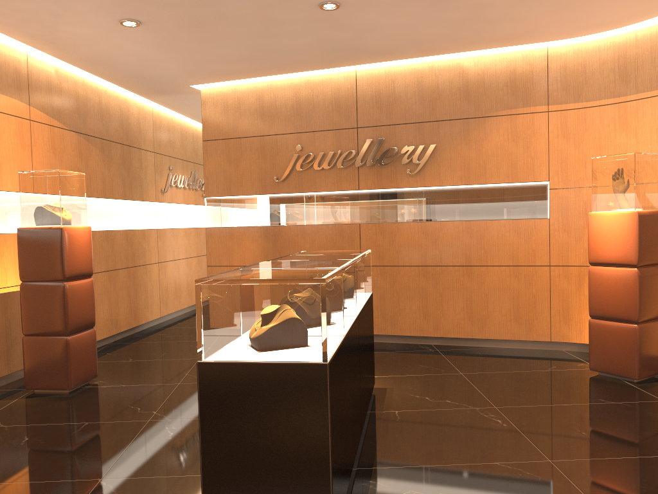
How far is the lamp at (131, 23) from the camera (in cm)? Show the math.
Endpoints: (120, 23), (140, 23)
Actual span: about 18.5 cm
Span in the image = 140 - 120 = 20 px
Focal length: about 570 px
Distance from the camera = focal length * actual span / span in the image = 570 * 18.5 / 20 = 527.2 cm
